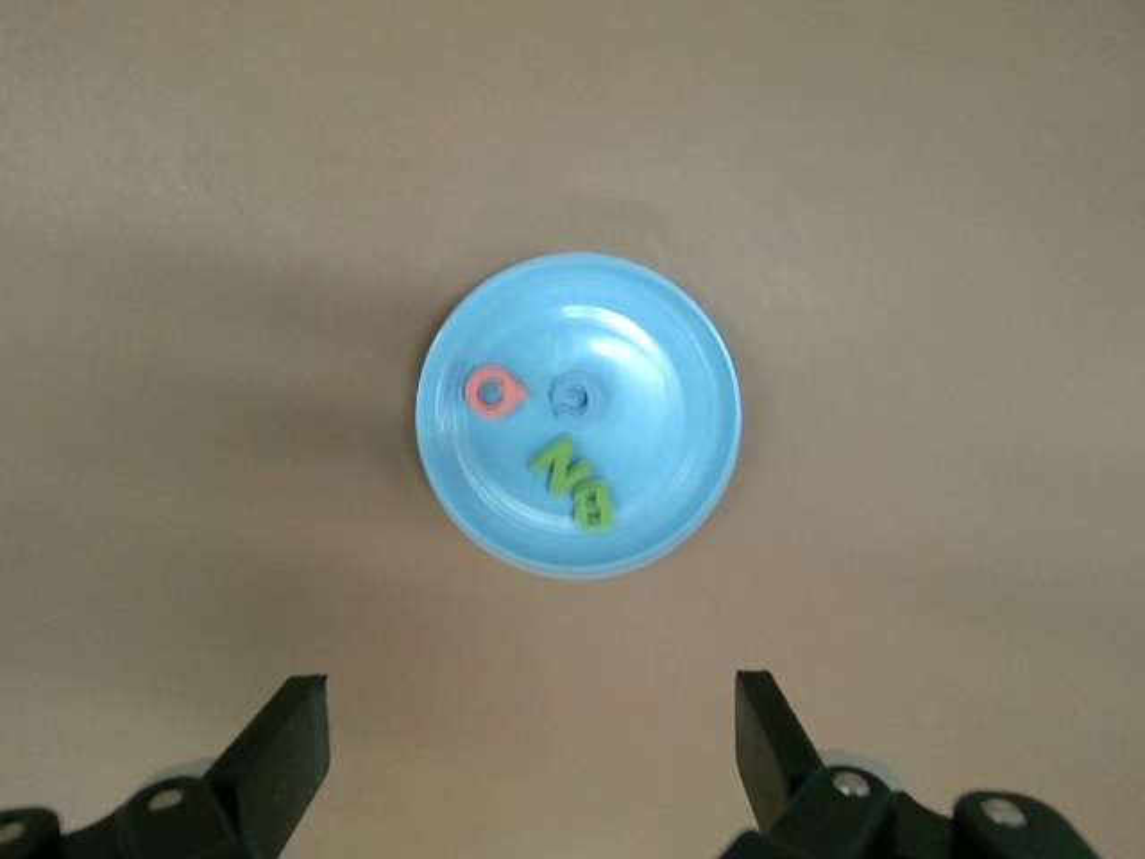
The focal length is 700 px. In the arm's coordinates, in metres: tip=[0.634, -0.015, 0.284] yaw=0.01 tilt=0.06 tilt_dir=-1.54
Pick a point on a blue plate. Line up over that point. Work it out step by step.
Blue plate: at (582, 416)
Spot straight below the gripper: (554, 449)
Offset right in the picture ≈ 0.018 m
Offset up in the picture ≈ 0.021 m
Picture right, in the arm's axes = (cos(yaw), sin(yaw)) = (cos(0.01), sin(0.01)) = (1.000, 0.010)
Picture up, in the arm's axes = (-sin(yaw), cos(yaw)) = (-0.010, 1.000)
Move = offset right × picture right + offset up × picture up = 0.018 × (1.000, 0.010) + 0.021 × (-0.010, 1.000) = (0.018, 0.021) m
Target = tip + move = (0.634, -0.015) + (0.018, 0.021) = (0.652, 0.006) m
Length of the move = √(0.018² + 0.021²) = 0.028 m
Lined up before the move (within 0.02 m)? 0.028 ≥ 0.02, so no
